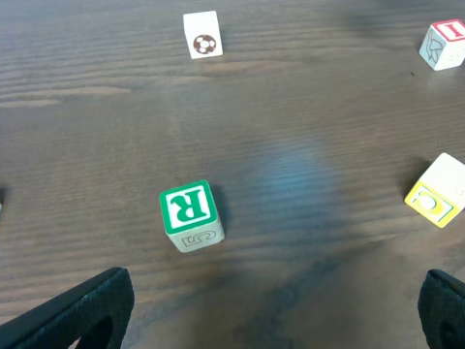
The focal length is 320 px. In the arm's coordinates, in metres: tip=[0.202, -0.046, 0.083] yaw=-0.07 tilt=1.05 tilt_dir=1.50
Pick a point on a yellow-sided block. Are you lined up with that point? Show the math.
Yellow-sided block: pixel (436, 207)
Where the gripper would land, going straight down: (272, 332)
Offset right in the image ≈ 0.103 m
Offset up in the image ≈ 0.069 m
Image right, in the arm's axes = (cos(yaw), sin(yaw)) = (cos(-0.07), sin(-0.07)) = (0.998, -0.070)
Image up, in the arm's axes = (-sin(yaw), cos(yaw)) = (0.070, 0.998)
Move = offset right × image right + offset up × image up = 0.103 × (0.998, -0.070) + 0.069 × (0.070, 0.998) = (0.108, 0.062) m
Goal = tip + move = (0.202, -0.046) + (0.108, 0.062) = (0.310, 0.016) m
Length of the move = √(0.108² + 0.062²) = 0.125 m
Lined up (within 0.02 m)? 0.125 ≥ 0.02, so no
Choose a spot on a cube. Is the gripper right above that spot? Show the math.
Cube: pixel (450, 38)
Where the gripper would land, going straight down: (272, 332)
Offset right in the image ≈ 0.153 m
Offset up in the image ≈ 0.225 m
Image right, in the arm's axes = (cos(yaw), sin(yaw)) = (cos(-0.07), sin(-0.07)) = (0.998, -0.070)
Image up, in the arm's axes = (-sin(yaw), cos(yaw)) = (0.070, 0.998)
Move = offset right × image right + offset up × image up = 0.153 × (0.998, -0.070) + 0.225 × (0.070, 0.998) = (0.168, 0.214) m
Goal = tip + move = (0.202, -0.046) + (0.168, 0.214) = (0.370, 0.168) m
Length of the move = √(0.168² + 0.214²) = 0.272 m
Lined up (within 0.02 m)? 0.272 ≥ 0.02, so no
